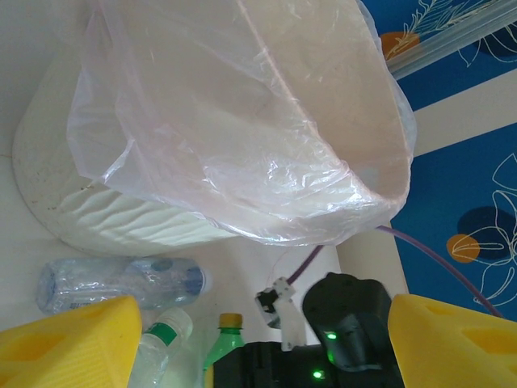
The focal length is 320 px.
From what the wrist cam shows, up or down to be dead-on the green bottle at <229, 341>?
Down
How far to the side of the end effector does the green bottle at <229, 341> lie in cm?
3.8cm to the left
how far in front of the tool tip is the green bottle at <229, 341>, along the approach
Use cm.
Approx. 18.6cm
